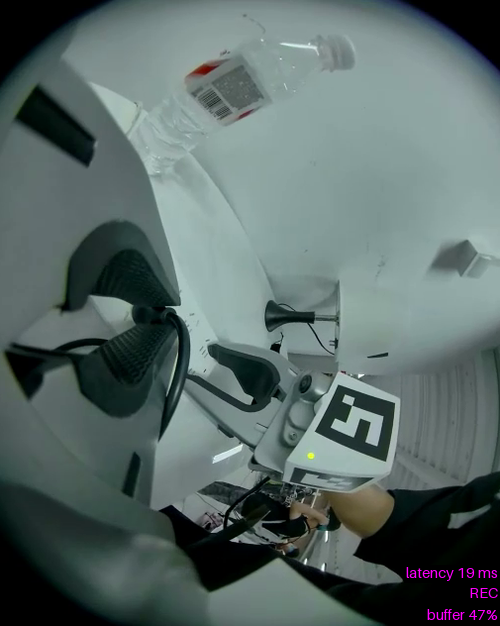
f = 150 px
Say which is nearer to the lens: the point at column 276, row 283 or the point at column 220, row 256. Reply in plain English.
Comparing the point at column 276, row 283 with the point at column 220, row 256, the nearer to the camera is the point at column 220, row 256.
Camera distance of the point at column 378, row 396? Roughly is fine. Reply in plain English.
As far as I can tell, the point at column 378, row 396 is 8 cm from the camera.
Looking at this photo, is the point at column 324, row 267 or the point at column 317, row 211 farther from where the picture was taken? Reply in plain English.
When the point at column 324, row 267 and the point at column 317, row 211 are compared by camera distance, the farther is the point at column 324, row 267.
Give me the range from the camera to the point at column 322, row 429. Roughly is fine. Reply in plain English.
The point at column 322, row 429 is at a depth of 7 cm.
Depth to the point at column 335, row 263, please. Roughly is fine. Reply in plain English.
Relative to the camera, the point at column 335, row 263 sits at a depth of 34 cm.
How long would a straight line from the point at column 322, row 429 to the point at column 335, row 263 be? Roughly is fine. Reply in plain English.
The Euclidean distance from the point at column 322, row 429 to the point at column 335, row 263 measures 37 cm.
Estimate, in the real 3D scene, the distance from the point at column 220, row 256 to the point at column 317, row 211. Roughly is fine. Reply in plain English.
The 3D distance between the point at column 220, row 256 and the point at column 317, row 211 comes to 20 cm.
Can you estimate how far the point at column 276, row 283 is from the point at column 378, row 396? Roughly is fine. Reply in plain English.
The 3D distance between the point at column 378, row 396 and the point at column 276, row 283 comes to 41 cm.
